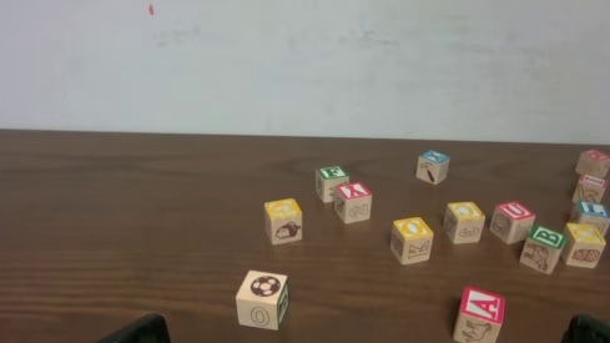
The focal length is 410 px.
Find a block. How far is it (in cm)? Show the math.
Location: (262, 296)
Edges: (258, 327), (266, 272)
Span in the image = √((266 - 258)² + (327 - 272)²) = 56 px
True span ≈ 4.1 cm
Distance from the camera = focal length · true span / span in the image = 410 · 4.1 / 56 = 30.0 cm
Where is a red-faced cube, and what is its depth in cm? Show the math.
Location: (514, 218)
Edges: (502, 238), (520, 204)
Span in the image = √((520 - 502)² + (238 - 204)²) = 38 px
True span ≈ 4.0 cm
Distance from the camera = focal length · true span / span in the image = 410 · 4.0 / 38 = 43.2 cm
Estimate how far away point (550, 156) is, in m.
0.616
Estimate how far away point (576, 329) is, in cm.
8.7
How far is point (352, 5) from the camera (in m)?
0.538
